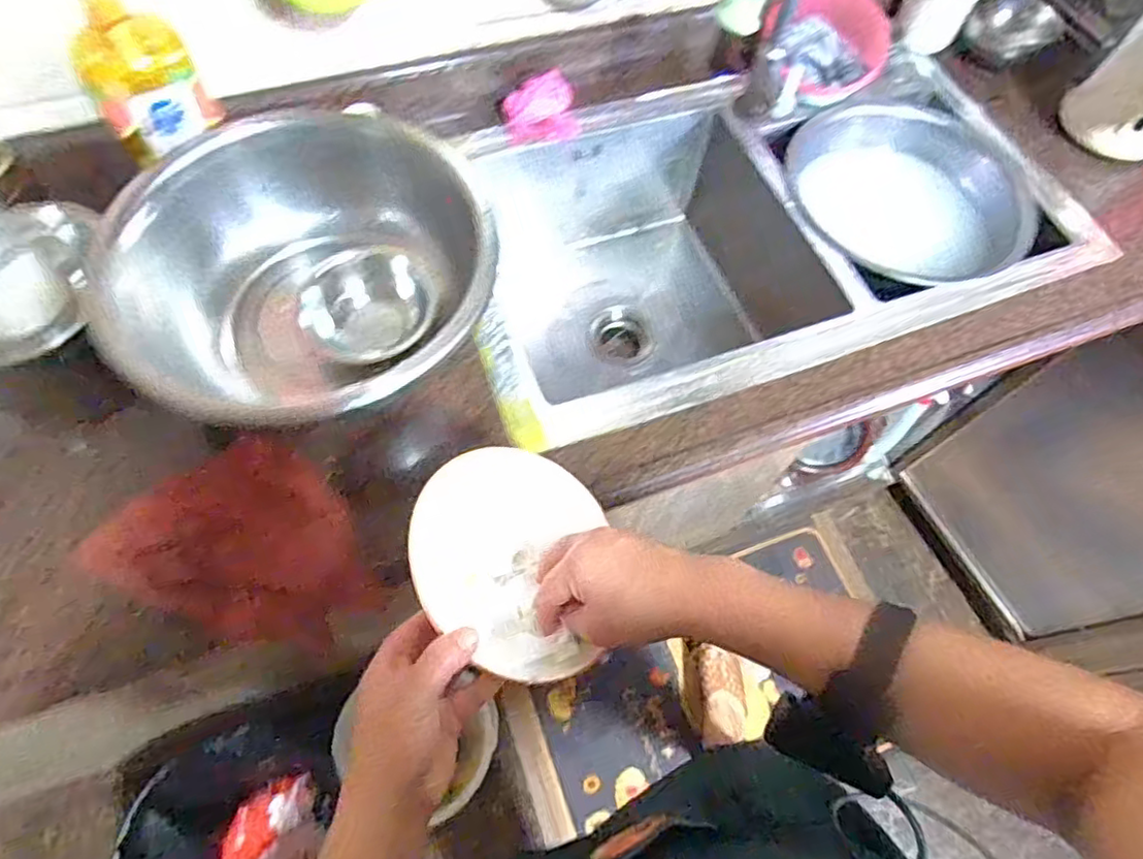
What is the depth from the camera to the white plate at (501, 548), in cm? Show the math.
Edge pixels: (507, 446), (507, 679)
Actual span parallel to the image plane ~ 17.5 cm
Span in the image = 679 - 446 = 233 px
Focal length ~ 640 px
Distance = focal length * actual span / span in the image = 640 * 17.5 / 233 = 48.1 cm
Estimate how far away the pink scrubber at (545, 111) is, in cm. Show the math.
Edge pixels: (501, 111), (574, 98)
Actual span parallel to the image plane ~ 10.6 cm
Span in the image = sqrt((574 - 501)**2 + (111 - 98)**2) = 74 px
Distance = focal length * actual span / span in the image = 640 * 10.6 / 74 = 91.7 cm
